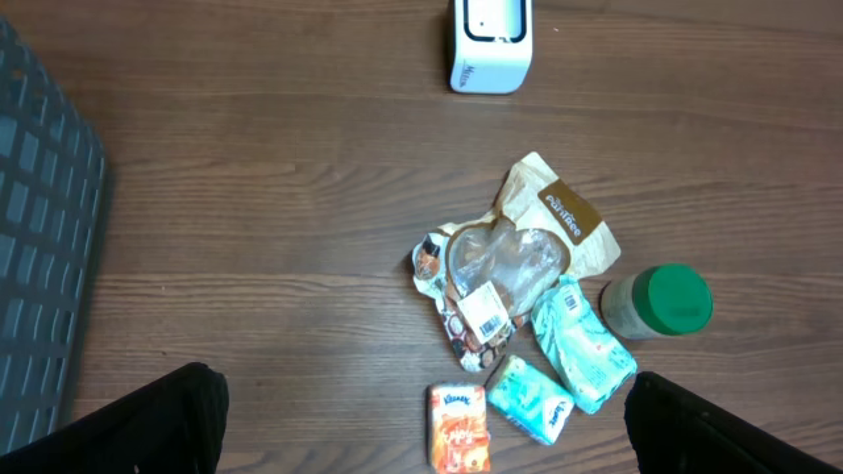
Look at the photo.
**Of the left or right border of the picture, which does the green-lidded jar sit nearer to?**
Right

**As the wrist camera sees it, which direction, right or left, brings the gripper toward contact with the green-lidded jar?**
Right

